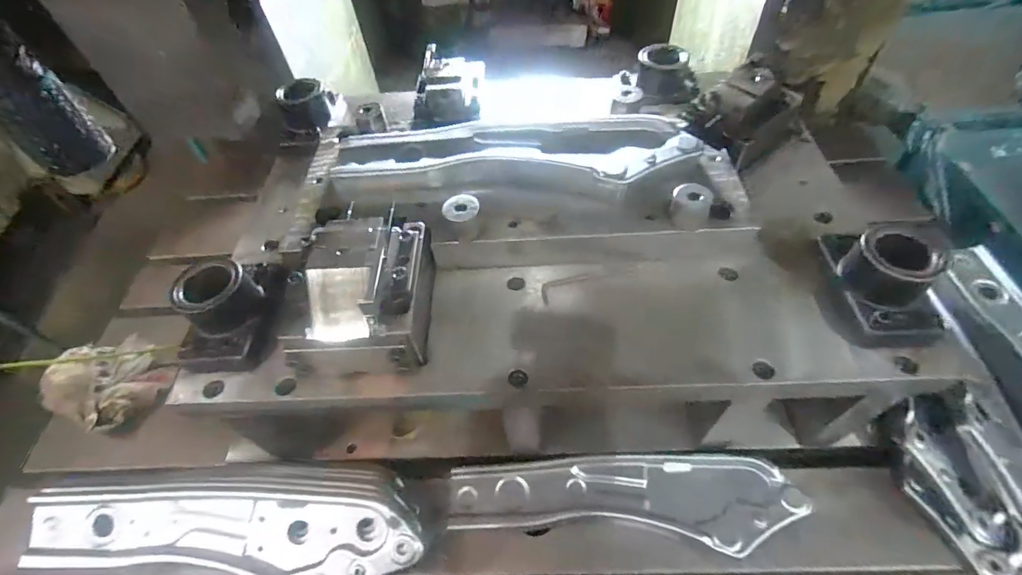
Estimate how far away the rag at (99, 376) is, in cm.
73.6
